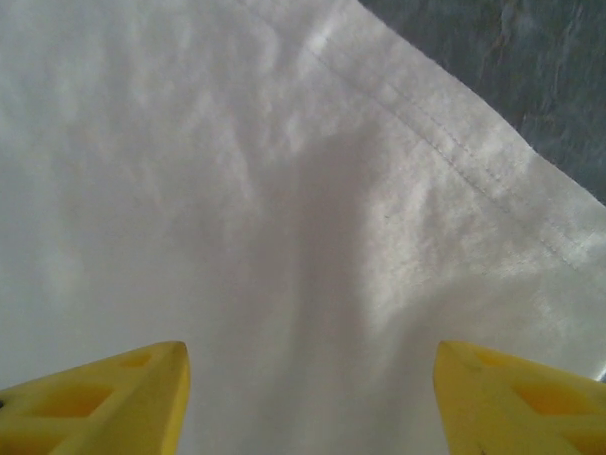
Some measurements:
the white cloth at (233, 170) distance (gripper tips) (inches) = 2.4
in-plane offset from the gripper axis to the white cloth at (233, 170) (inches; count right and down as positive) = [-1.0, -1.2]
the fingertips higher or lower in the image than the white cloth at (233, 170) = lower
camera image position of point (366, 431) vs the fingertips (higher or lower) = lower
